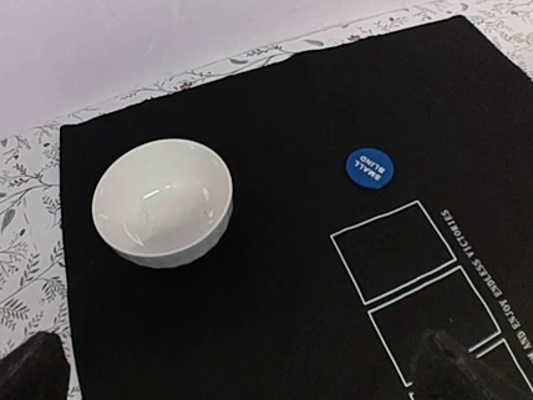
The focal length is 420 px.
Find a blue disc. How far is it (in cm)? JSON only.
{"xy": [370, 168], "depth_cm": 40.5}
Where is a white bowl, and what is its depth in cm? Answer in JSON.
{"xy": [162, 200], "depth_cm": 38.5}
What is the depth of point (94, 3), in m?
0.437
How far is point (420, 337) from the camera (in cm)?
29.4
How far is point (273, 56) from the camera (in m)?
0.544
